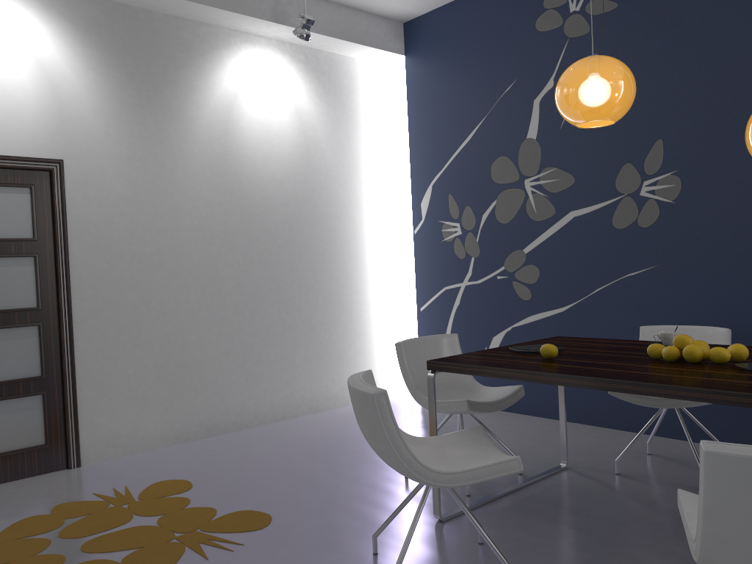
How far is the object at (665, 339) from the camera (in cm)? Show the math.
Edges: (653, 335), (675, 335)
Real size ≈ 11.0 cm
Size in pixels = 675 - 653 = 22 px
Focal length ≈ 650 px
Distance from the camera = focal length · real size / size in pixels = 650 · 11.0 / 22 = 325.0 cm
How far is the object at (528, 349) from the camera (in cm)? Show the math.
Edges: (508, 347), (541, 347)
Real size ≈ 16.6 cm
Size in pixels = 541 - 508 = 33 px
Distance from the camera = focal length · real size / size in pixels = 650 · 16.6 / 33 = 327.0 cm
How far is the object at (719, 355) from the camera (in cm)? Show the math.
Edges: (708, 355), (731, 355)
Real size ≈ 9.2 cm
Size in pixels = 731 - 708 = 23 px
Distance from the camera = focal length · real size / size in pixels = 650 · 9.2 / 23 = 260.0 cm
